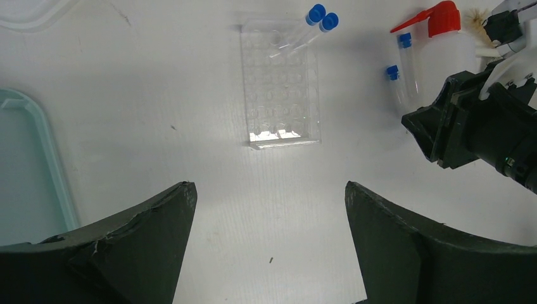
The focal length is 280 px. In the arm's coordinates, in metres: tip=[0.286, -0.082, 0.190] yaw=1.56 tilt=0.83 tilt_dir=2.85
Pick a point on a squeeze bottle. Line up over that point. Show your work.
Squeeze bottle: pixel (446, 54)
Going straight down, the gripper lands at: (227, 157)
Gap right in the image ≈ 0.257 m
Gap up in the image ≈ 0.124 m
Image right, in the arm's axes = (cos(yaw), sin(yaw)) = (cos(1.56), sin(1.56)) = (0.011, 1.000)
Image up, in the arm's axes = (-sin(yaw), cos(yaw)) = (-1.000, 0.011)
Move = gap right × image right + gap up × image up = 0.257 × (0.011, 1.000) + 0.124 × (-1.000, 0.011) = (-0.121, 0.258) m
New position = tip + move = (0.286, -0.082) + (-0.121, 0.258) = (0.165, 0.176) m
Distance to move = √((-0.121)² + 0.258²) = 0.285 m
Lined up already (within 0.02 m)? 0.285 ≥ 0.02, so no
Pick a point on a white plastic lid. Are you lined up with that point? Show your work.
White plastic lid: pixel (26, 15)
Going straight down, the gripper lands at: (227, 157)
Gap right in the image ≈ -0.176 m
Gap up in the image ≈ 0.130 m
Image right, in the arm's axes = (cos(yaw), sin(yaw)) = (cos(1.56), sin(1.56)) = (0.011, 1.000)
Image up, in the arm's axes = (-sin(yaw), cos(yaw)) = (-1.000, 0.011)
Move = gap right × image right + gap up × image up = -0.176 × (0.011, 1.000) + 0.130 × (-1.000, 0.011) = (-0.132, -0.175) m
New position = tip + move = (0.286, -0.082) + (-0.132, -0.175) = (0.154, -0.257) m
Distance to move = √((-0.132)² + (-0.175)²) = 0.219 m
Lined up (within 0.02 m)? 0.219 ≥ 0.02, so no
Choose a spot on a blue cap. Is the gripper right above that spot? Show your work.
Blue cap: pixel (405, 38)
Going straight down, the gripper lands at: (227, 157)
Gap right in the image ≈ 0.224 m
Gap up in the image ≈ 0.149 m
Image right, in the arm's axes = (cos(yaw), sin(yaw)) = (cos(1.56), sin(1.56)) = (0.011, 1.000)
Image up, in the arm's axes = (-sin(yaw), cos(yaw)) = (-1.000, 0.011)
Move = gap right × image right + gap up × image up = 0.224 × (0.011, 1.000) + 0.149 × (-1.000, 0.011) = (-0.147, 0.226) m
New position = tip + move = (0.286, -0.082) + (-0.147, 0.226) = (0.139, 0.144) m
Distance to move = √((-0.147)² + 0.226²) = 0.270 m
Lined up (within 0.02 m)? 0.270 ≥ 0.02, so no
